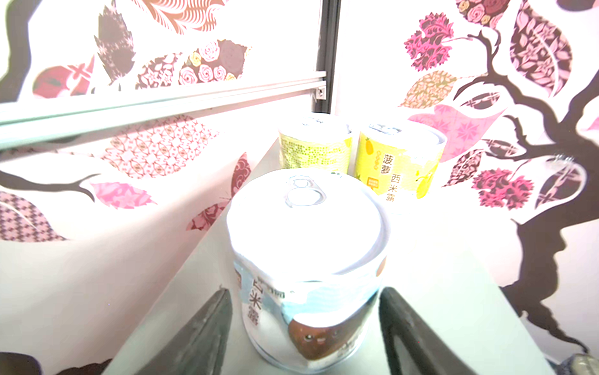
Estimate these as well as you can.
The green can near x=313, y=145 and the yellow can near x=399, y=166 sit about 7 cm from each other.
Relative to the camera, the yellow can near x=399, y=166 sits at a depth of 18 cm.
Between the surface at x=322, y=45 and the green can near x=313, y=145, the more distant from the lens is the surface at x=322, y=45.
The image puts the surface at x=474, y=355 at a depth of 11 cm.
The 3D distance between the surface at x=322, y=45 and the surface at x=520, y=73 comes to 36 cm.
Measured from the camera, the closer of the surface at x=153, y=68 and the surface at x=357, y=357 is the surface at x=357, y=357.
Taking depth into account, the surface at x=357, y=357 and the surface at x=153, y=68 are 34 cm apart.
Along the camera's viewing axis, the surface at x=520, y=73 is 33 cm out.
